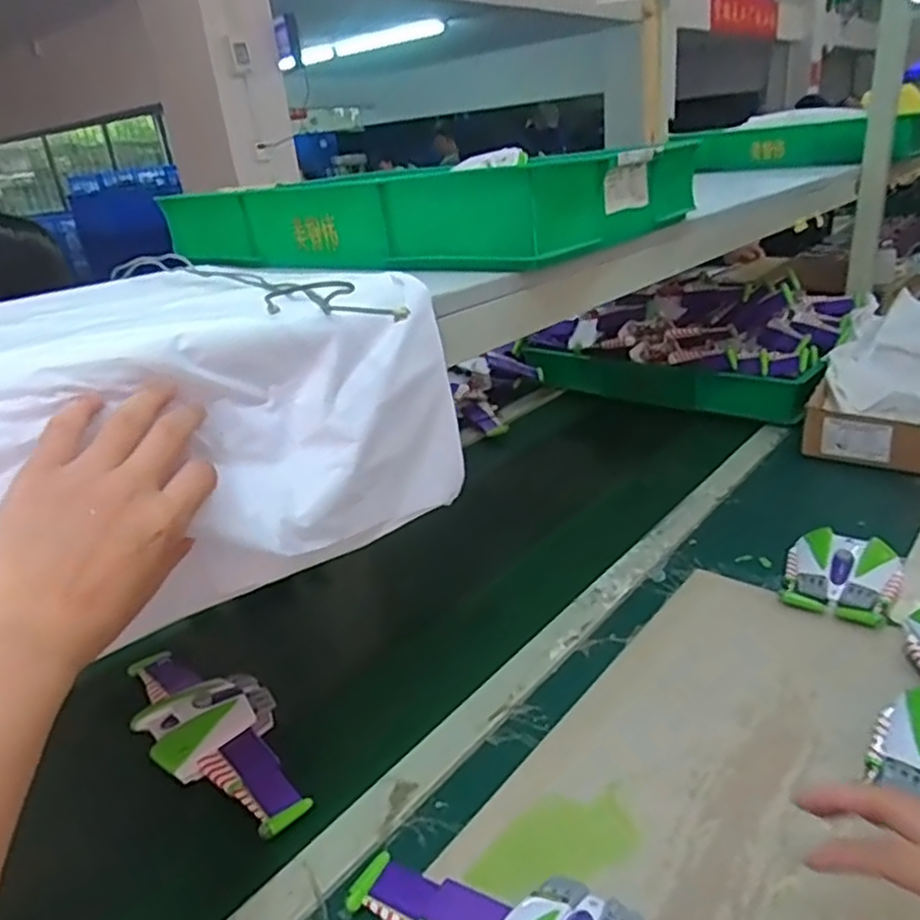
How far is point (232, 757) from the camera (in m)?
0.62
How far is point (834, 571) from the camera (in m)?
0.72
